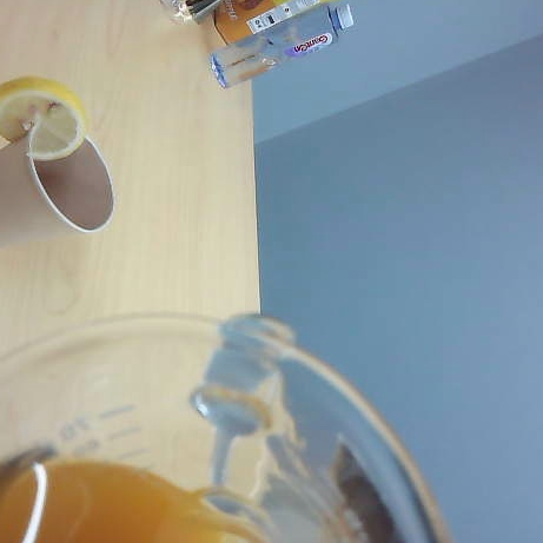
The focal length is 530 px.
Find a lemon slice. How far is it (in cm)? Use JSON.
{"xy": [40, 107], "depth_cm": 31.3}
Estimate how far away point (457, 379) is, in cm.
160.0
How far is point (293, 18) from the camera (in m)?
0.86
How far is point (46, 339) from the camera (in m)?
0.40
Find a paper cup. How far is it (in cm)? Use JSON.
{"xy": [12, 200], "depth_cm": 32.0}
